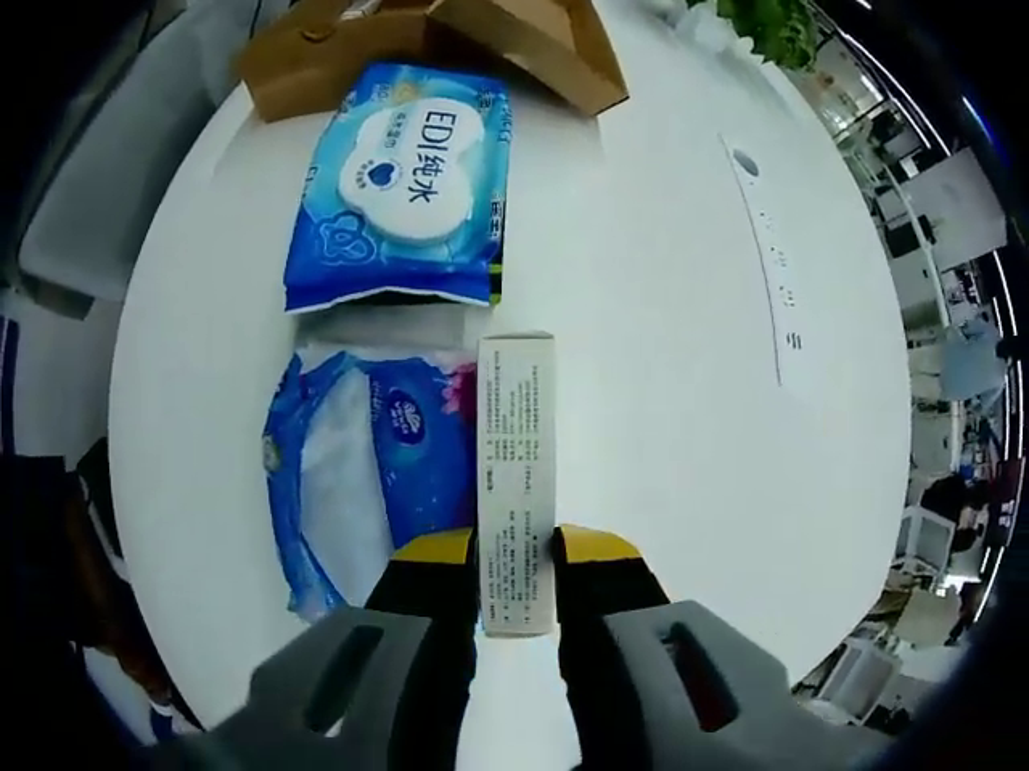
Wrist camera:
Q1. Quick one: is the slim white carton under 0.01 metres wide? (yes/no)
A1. no

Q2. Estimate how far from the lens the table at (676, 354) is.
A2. 0.204 metres

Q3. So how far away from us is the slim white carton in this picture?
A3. 0.118 metres

